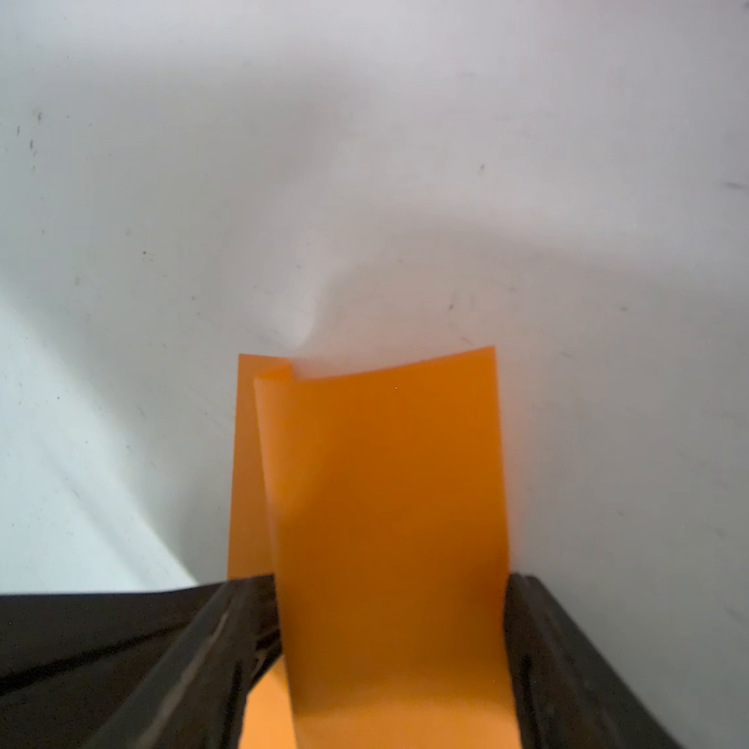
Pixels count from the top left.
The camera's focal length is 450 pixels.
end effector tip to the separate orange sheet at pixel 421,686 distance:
1.6 cm
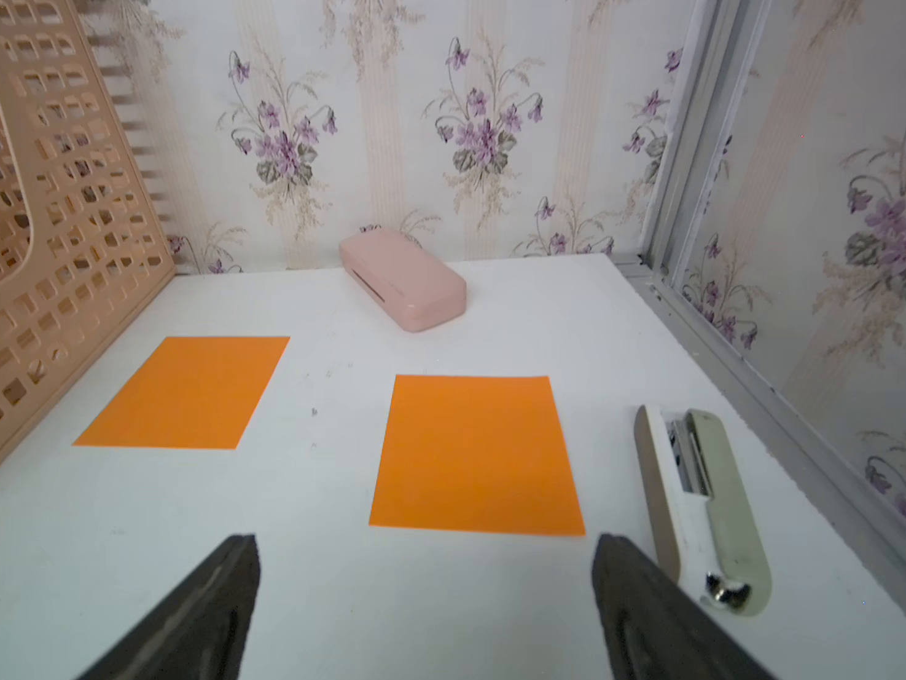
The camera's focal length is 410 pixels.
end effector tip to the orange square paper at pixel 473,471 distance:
16.9 cm
